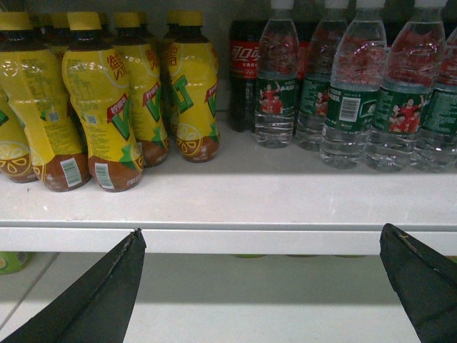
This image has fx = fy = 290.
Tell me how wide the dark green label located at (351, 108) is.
5.8 centimetres
